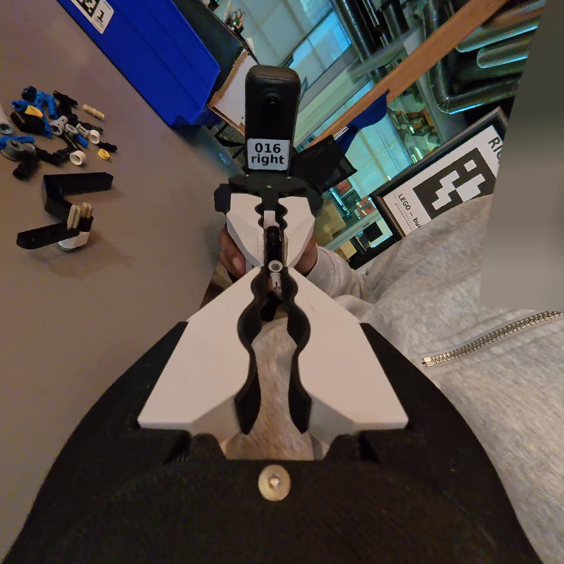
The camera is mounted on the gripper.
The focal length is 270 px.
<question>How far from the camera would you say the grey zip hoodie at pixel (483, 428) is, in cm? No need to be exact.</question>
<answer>14 cm</answer>
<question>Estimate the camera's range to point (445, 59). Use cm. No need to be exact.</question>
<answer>295 cm</answer>
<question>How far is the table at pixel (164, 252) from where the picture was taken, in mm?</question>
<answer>214 mm</answer>
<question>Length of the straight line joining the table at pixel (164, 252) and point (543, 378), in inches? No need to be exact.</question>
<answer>10 in</answer>
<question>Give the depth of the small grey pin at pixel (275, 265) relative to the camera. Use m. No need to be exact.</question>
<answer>0.14 m</answer>
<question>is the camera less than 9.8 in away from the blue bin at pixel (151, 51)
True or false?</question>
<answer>False</answer>
